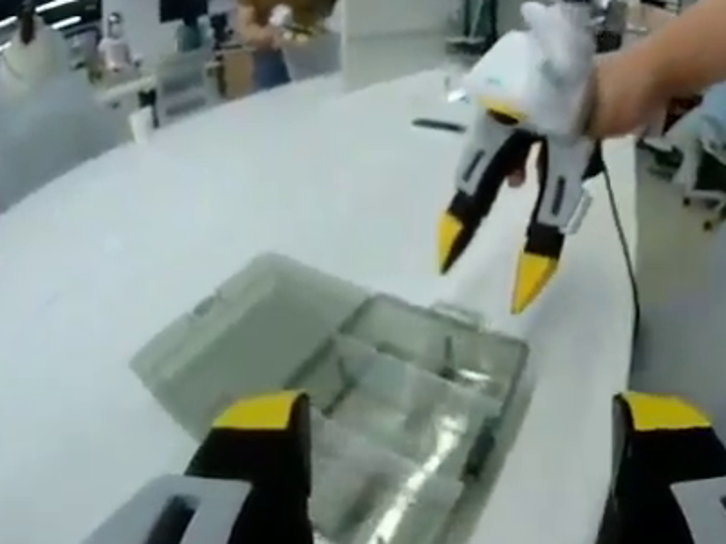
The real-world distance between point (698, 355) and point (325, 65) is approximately 1.570 m.
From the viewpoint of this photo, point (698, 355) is 0.194 m away.
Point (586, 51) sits 0.156 m from the camera.
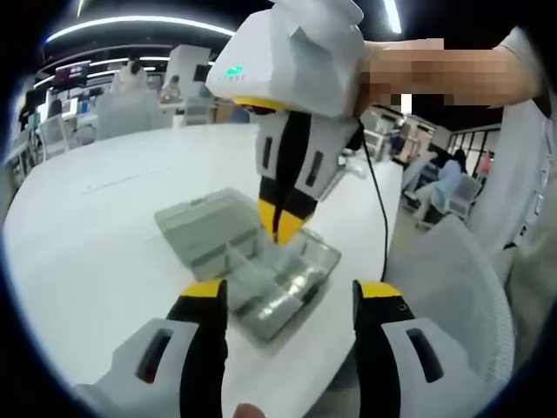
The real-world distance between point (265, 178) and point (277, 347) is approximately 0.177 m.
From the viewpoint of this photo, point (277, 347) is 0.155 m away.
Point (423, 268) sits 0.223 m from the camera.
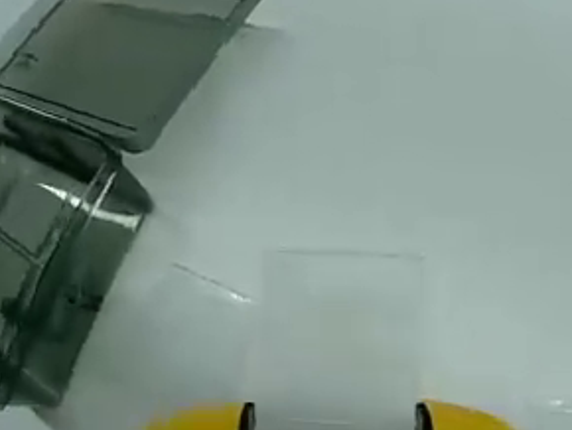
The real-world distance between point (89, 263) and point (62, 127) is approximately 0.065 m.
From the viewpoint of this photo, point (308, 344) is 0.159 m away.
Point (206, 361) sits 0.162 m from the camera.
